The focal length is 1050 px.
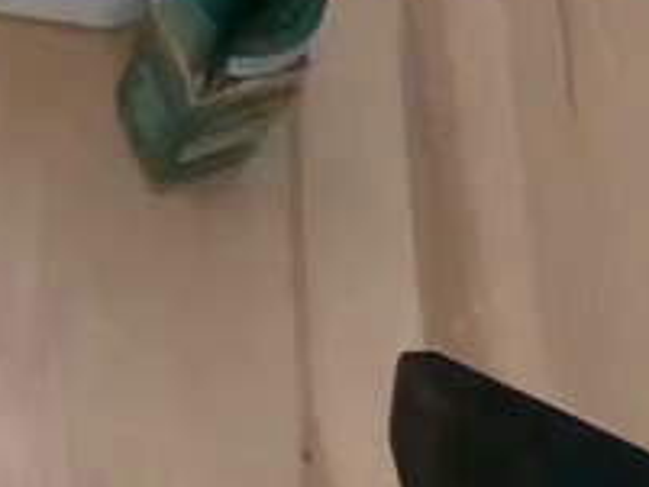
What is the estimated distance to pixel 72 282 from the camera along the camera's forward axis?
14.29 inches

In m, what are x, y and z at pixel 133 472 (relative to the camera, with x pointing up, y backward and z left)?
(-0.078, -0.351, 0.064)

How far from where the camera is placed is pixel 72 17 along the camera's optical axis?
1.261ft

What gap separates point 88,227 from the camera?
0.371 meters

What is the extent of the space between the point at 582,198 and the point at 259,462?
0.552 feet

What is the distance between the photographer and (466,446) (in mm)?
95

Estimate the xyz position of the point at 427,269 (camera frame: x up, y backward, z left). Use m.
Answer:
(-0.010, -0.409, -0.036)

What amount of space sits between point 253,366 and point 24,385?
8.1 cm

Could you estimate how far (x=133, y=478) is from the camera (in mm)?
350

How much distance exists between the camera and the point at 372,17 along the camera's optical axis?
0.435 meters

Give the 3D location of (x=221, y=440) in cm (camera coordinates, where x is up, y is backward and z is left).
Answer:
(-6.8, -36.4, 3.6)

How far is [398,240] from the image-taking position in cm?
40.9

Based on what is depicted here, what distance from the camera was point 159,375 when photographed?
0.364m

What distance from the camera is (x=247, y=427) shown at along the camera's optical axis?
369 millimetres

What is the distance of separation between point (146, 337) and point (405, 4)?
17.7 centimetres

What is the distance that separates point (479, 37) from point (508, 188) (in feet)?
0.213

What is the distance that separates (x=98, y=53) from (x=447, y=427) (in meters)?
0.323
